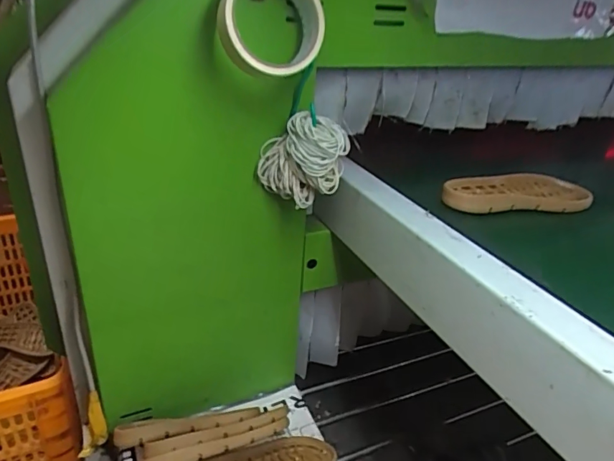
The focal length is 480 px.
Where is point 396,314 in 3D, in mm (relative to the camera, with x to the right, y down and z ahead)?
(147, 138, 784)

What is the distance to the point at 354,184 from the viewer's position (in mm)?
554

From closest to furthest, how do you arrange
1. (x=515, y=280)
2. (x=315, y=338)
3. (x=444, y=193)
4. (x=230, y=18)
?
(x=515, y=280), (x=230, y=18), (x=444, y=193), (x=315, y=338)

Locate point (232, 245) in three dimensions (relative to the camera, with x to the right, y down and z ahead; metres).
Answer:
(-0.116, 0.024, 0.743)

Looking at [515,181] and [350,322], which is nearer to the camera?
[515,181]

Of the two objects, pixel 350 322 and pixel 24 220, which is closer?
pixel 24 220

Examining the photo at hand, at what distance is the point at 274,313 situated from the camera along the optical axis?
79.9cm

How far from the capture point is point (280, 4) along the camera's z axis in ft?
1.580

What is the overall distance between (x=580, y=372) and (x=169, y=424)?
47.2 cm

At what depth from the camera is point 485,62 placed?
0.608 meters

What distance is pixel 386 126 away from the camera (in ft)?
2.108

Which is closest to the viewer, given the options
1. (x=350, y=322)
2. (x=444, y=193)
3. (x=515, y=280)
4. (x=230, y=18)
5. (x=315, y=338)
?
(x=515, y=280)

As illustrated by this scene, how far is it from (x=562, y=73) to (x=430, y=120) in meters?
0.221

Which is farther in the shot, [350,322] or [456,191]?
[350,322]

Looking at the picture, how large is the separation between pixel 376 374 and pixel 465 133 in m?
0.418

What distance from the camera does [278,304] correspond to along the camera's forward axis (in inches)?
30.92

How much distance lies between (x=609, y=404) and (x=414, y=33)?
0.430 meters

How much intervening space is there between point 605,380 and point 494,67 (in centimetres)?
45.9

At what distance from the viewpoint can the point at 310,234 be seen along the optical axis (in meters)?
0.608

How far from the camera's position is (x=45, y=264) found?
53.9 cm

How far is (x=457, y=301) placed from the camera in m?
0.410

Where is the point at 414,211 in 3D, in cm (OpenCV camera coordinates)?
(11.2, -2.0, 49.4)

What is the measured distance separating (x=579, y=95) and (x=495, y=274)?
0.510 meters
